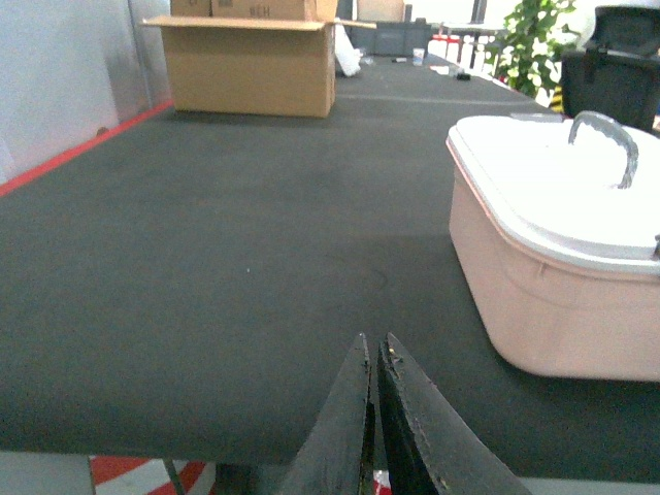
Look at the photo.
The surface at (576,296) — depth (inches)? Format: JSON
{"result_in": 11.8}
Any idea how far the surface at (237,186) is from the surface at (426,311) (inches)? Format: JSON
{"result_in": 17.6}
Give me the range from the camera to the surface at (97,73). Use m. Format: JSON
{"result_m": 1.010}
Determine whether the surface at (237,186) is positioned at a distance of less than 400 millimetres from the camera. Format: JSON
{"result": false}
